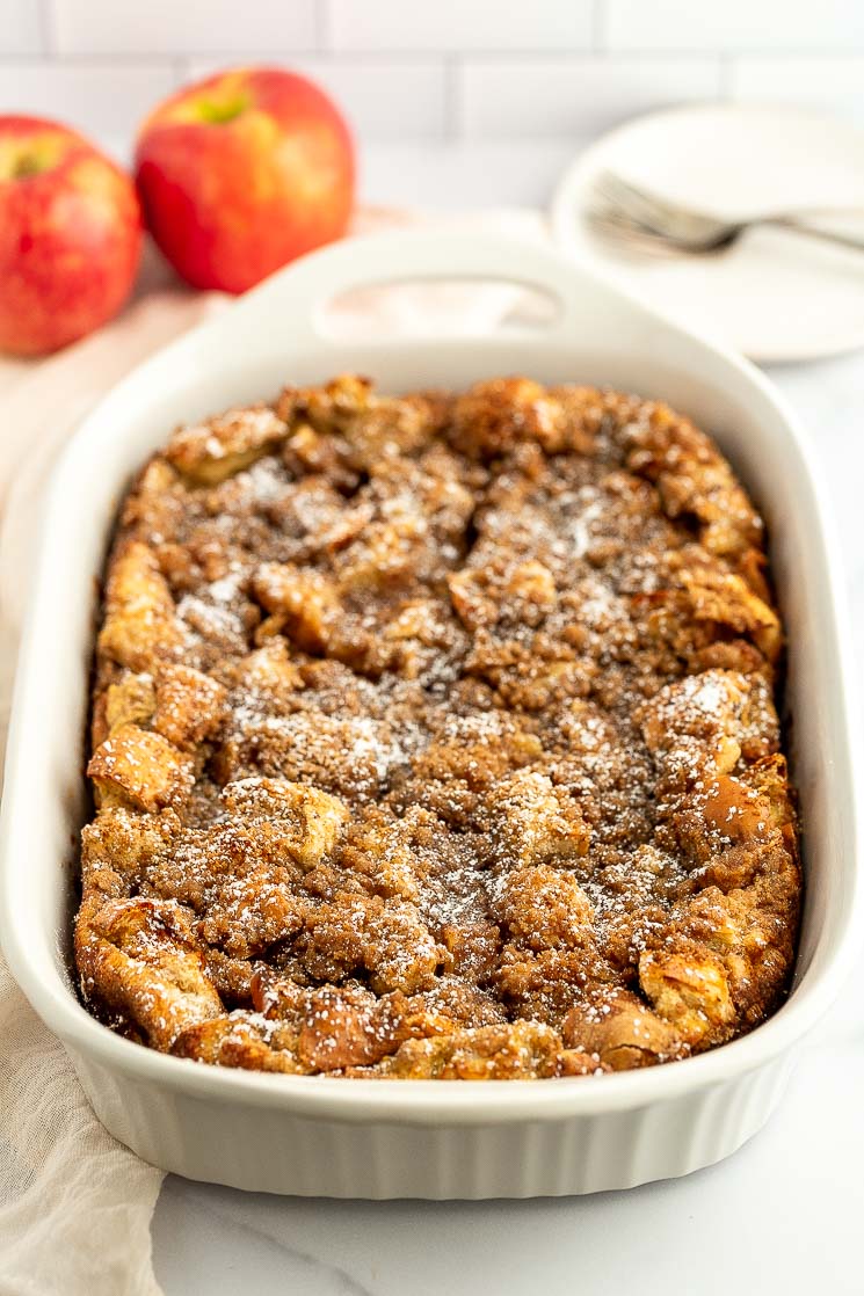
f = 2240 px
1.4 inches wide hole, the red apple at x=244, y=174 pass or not No
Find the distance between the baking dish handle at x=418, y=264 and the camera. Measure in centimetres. Approximately 73.8 centimetres.
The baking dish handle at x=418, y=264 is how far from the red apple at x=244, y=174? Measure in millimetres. Looks like 97 millimetres.
